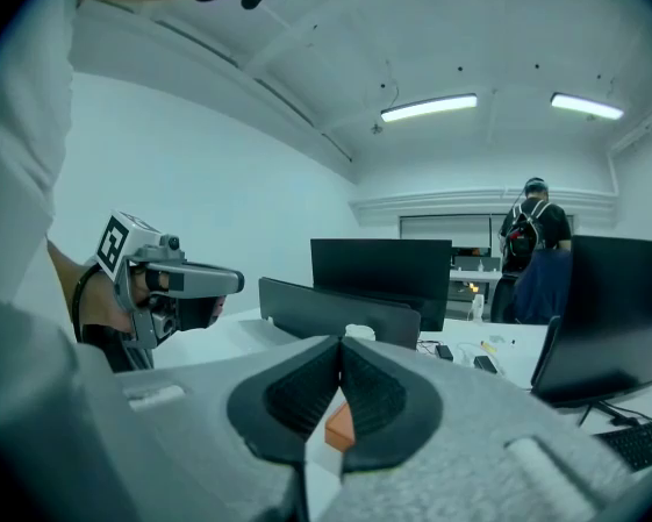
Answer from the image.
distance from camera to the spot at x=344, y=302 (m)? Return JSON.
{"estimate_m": 0.620}
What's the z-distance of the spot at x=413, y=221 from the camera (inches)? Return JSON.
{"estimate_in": 131.6}
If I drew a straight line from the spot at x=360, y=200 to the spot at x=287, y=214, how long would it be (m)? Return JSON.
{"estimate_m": 1.751}
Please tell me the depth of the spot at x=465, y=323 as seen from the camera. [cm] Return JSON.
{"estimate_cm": 81.4}
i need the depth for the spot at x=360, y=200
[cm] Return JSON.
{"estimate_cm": 330.5}
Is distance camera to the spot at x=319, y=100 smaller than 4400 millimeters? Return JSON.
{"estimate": true}
